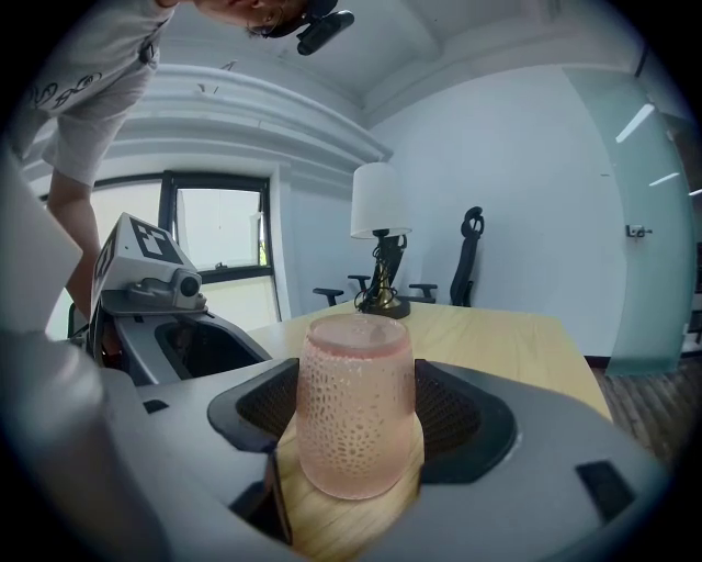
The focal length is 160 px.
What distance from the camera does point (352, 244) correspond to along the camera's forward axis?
5.979 feet

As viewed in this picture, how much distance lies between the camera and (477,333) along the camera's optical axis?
10.08 inches

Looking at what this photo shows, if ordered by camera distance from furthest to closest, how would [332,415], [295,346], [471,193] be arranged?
[471,193] → [295,346] → [332,415]

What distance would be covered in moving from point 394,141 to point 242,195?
162.7 cm

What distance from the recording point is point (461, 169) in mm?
1058

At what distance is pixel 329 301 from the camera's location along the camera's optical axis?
120.2 centimetres

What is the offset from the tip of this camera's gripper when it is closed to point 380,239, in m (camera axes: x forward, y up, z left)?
(0.310, 0.156, -0.079)

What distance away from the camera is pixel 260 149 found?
42.57 inches

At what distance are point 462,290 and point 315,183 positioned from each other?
60.68 inches

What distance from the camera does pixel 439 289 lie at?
1.350 metres

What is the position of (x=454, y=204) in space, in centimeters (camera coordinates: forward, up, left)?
(116.0, 61.4, -83.6)

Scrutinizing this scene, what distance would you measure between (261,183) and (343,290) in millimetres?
1355

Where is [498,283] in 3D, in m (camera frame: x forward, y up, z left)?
(1.001, -0.028, -1.090)

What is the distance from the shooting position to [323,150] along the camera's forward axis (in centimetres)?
137.8

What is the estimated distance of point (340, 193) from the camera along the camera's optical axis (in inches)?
66.40

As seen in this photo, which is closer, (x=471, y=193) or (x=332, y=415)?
(x=332, y=415)

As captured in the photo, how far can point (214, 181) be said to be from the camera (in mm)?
1061

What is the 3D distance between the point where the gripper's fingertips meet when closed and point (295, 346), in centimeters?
23.1

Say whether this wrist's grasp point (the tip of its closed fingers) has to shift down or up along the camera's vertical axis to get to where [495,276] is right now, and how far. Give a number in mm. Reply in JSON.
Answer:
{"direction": "up", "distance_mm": 83}

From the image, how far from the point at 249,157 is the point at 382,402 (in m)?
1.649

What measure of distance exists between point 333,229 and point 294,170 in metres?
0.686

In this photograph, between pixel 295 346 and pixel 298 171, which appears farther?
pixel 298 171

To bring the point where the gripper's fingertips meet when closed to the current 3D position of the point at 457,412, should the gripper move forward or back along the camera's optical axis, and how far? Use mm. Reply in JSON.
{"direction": "back", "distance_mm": 60}

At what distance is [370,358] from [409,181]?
5.735 feet

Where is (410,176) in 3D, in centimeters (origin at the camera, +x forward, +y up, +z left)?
(139.4, 99.7, -56.3)

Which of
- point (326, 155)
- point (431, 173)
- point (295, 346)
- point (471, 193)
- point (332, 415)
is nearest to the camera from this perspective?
point (332, 415)
